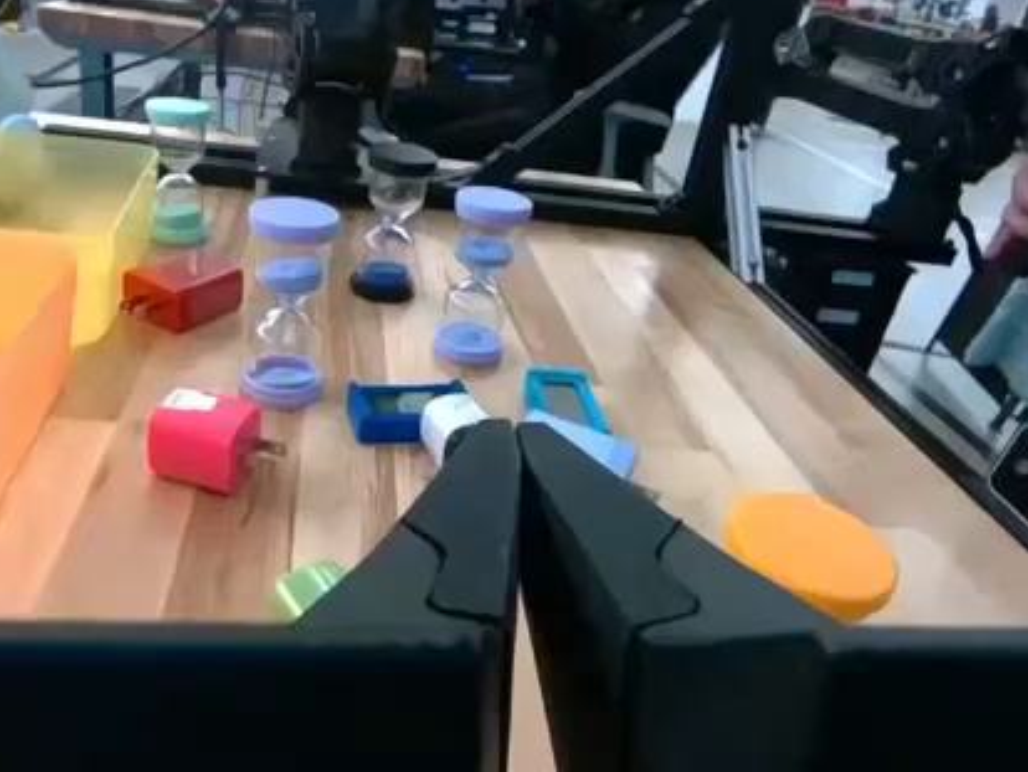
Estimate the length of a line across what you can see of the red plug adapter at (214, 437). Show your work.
Physical size ≈ 4.0 cm
Edge pixels: (206, 488), (222, 397)
Size in pixels = √((222 − 206)² + (488 − 397)²) = 92 px
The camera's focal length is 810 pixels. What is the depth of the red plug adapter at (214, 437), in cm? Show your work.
Distance = focal length × physical size ÷ size in pixels = 810 × 4.0 ÷ 92 = 35.2 cm
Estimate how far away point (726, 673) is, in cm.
4.6
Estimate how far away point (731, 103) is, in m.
0.741
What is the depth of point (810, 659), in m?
0.037
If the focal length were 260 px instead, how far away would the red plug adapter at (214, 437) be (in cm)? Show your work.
Distance = focal length × physical size ÷ size in pixels = 260 × 4.0 ÷ 92 = 11.3 cm
